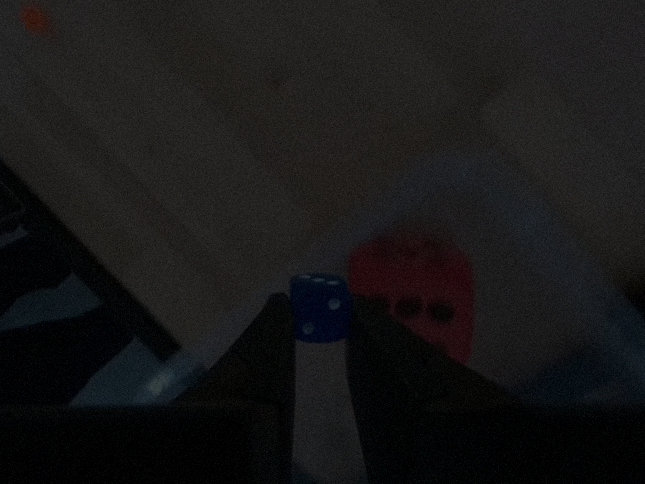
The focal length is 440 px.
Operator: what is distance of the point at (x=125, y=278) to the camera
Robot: 404 millimeters
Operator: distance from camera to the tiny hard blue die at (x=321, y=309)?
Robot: 99 millimeters
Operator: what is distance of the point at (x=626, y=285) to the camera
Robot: 337 millimeters
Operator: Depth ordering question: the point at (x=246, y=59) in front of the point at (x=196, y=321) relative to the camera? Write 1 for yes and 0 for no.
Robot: 1
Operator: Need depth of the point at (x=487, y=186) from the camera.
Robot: 332 millimeters
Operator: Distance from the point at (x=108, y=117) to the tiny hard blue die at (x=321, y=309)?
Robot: 343 millimeters
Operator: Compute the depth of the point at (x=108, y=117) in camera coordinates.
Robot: 361 millimeters
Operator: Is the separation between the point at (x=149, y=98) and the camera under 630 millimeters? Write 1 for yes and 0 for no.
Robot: 1
